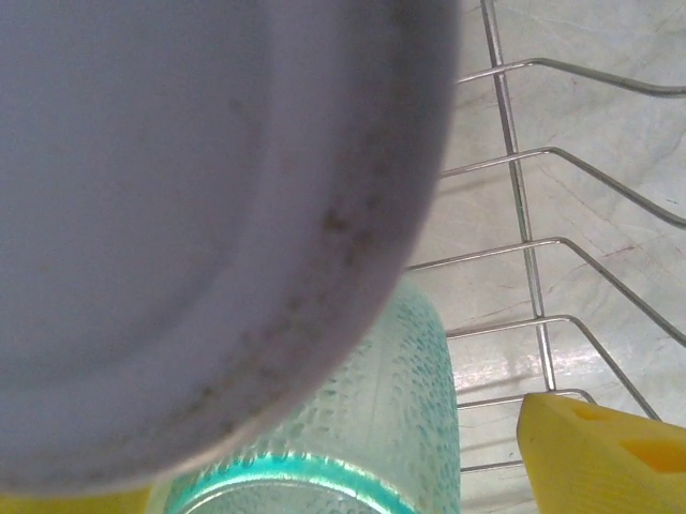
camera depth of the teal dimpled translucent tumbler ... 66 millimetres.
